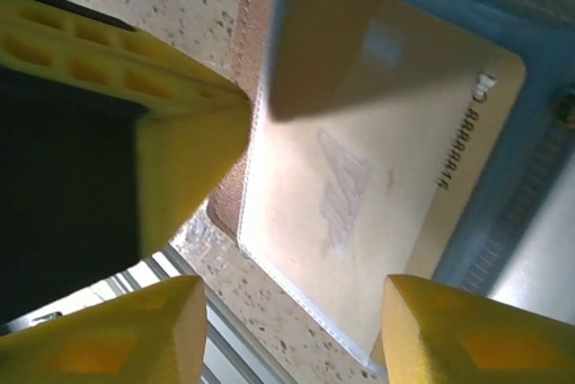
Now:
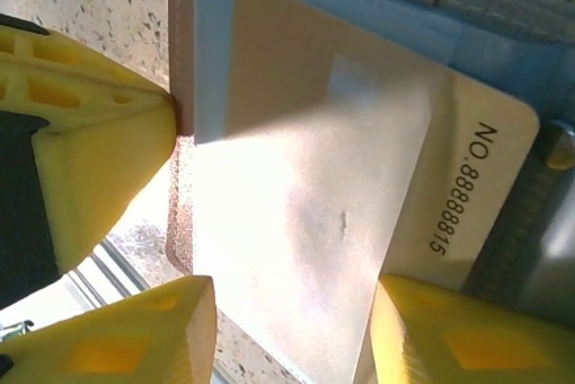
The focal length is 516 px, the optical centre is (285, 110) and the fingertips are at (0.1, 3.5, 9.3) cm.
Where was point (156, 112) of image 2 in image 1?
[238, 108]
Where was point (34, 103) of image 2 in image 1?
[133, 91]
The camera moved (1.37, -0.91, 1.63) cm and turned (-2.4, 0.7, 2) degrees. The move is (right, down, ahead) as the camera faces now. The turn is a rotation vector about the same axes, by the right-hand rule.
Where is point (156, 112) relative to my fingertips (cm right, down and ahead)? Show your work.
Same point in image 1: (238, 108)
Lens distortion: small
Without the rotation = (238, 108) rotated by (2.4, -0.7, -2) degrees = (231, 88)
Shift in x = 231 - 156 = 75 px
Pixels from centre = 231 - 285 = -54 px
Depth = (focal length * move right - pixels from centre * move ahead) / shift = (516 * 1.37 - (-54) * 1.63) / 75 = (706.92 - (-88.02)) / 75 = 794.94 / 75 = 10.6 cm
Right of the camera = (x - centre x) * depth / focal length = (156 - 285) * 10.6 / 516 = -2.6 cm
Down from the camera = (y - centre y) * depth / focal length = (112 - 110) * 10.6 / 516 = 0.0 cm
From the fingertips = (right, down, depth) - fingertips = (-2.6, 0.0, 10.6) - (0.1, 3.5, 9.3) = (-2.7, -3.5, 1.3) cm
Between the fingers? no
